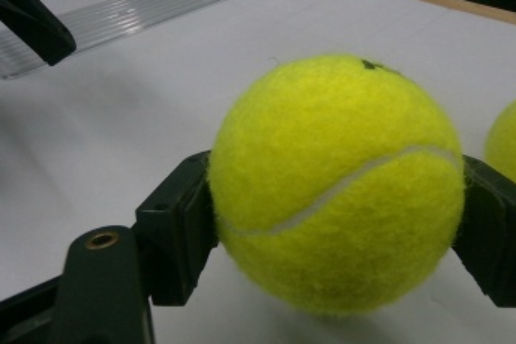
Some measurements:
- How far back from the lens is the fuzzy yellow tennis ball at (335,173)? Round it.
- 5 cm
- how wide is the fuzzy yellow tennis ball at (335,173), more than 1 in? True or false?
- true
